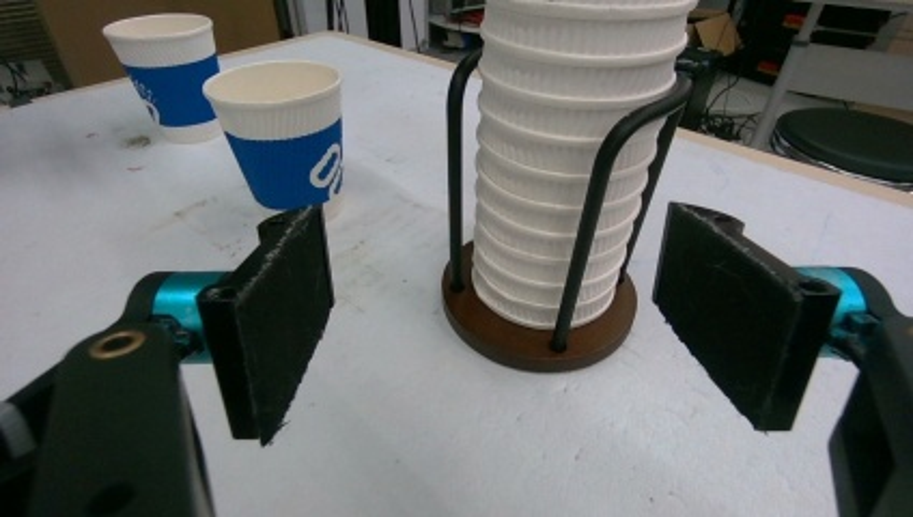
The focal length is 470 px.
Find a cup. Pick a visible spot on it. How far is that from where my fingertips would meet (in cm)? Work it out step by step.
Where the fingertips would meet: at (493, 285), depth ≈ 11.2 cm
Cup: at (302, 149), depth ≈ 27.7 cm
Forward = object depth - fingertip depth = 27.7 - 11.2 = 16.5 cm
Right of the fingertips ≈ -10.0 cm
Down from the fingertips ≈ -7.1 cm
Straight-line distance = √(forward² + right² + down²) = √(16.5² + (-10.0)² + (-7.1)²) = 20.6 cm
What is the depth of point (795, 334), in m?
0.071
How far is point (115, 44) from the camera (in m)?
0.360
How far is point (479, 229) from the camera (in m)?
0.228
